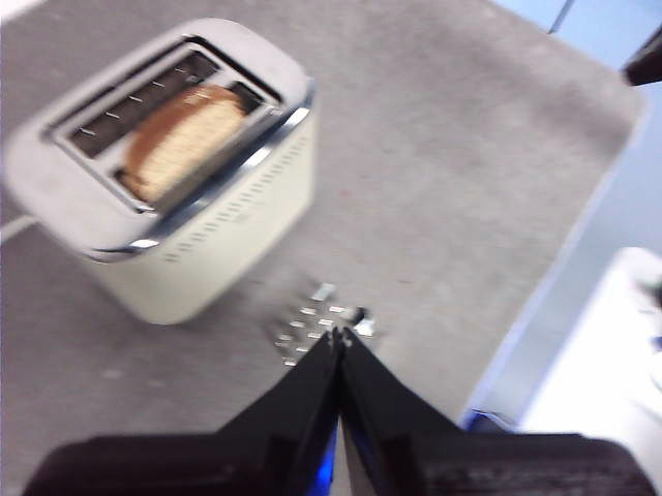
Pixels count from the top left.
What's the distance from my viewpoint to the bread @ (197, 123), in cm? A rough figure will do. Maybe 34 centimeters.
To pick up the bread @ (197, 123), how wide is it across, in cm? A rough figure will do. Close to 5 centimeters.
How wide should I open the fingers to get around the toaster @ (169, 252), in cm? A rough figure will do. I'd estimate 25 centimeters.
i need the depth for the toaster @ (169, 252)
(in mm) 368 millimeters or so.
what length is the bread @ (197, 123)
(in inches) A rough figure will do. Maybe 4 inches.
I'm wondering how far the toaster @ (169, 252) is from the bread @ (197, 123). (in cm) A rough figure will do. They're about 10 centimeters apart.
